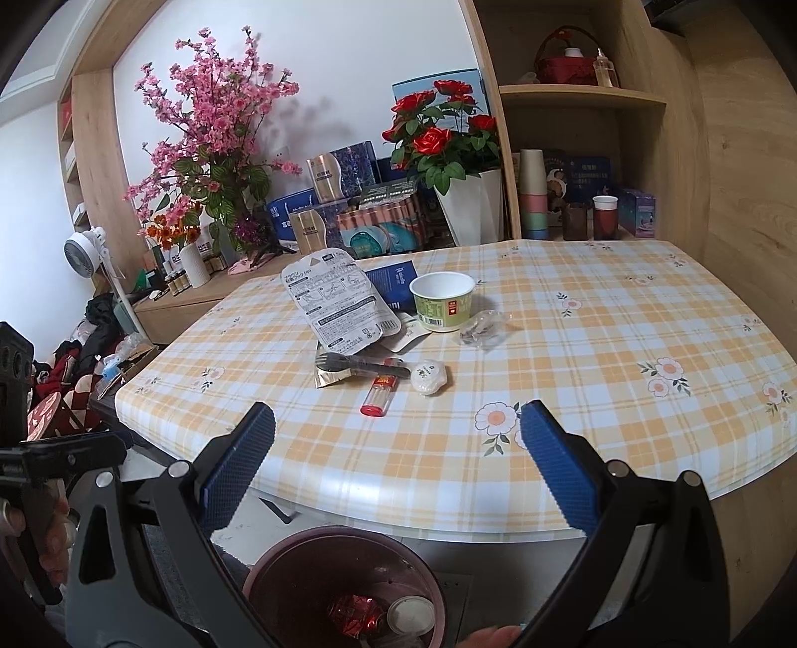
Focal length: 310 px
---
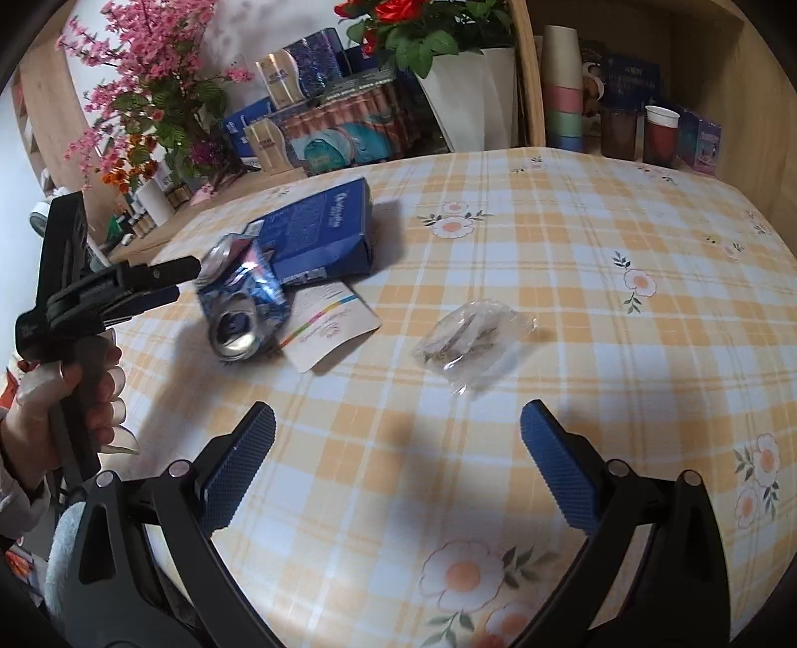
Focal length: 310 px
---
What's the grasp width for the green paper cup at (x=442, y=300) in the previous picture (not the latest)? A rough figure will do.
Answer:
7 cm
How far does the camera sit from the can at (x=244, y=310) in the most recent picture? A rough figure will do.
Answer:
21 cm
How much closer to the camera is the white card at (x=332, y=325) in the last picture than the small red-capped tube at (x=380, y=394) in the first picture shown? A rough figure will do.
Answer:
10 cm
